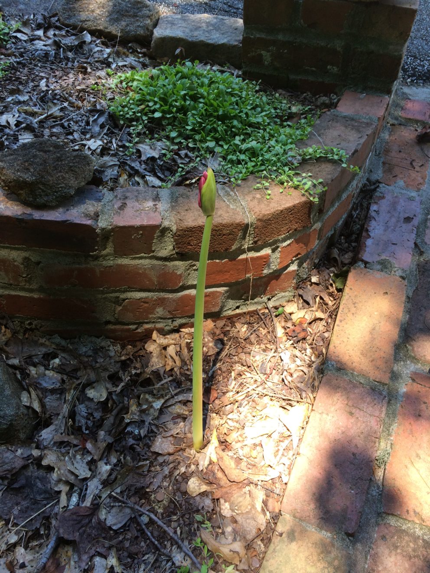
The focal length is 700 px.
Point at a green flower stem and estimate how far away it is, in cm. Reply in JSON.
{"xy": [199, 338], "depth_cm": 77.2}
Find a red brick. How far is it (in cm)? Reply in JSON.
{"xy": [336, 455], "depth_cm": 84.3}
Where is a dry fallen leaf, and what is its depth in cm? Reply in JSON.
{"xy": [224, 549], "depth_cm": 79.3}
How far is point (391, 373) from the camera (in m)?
0.928
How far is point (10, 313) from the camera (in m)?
0.973
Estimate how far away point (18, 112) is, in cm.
109.0
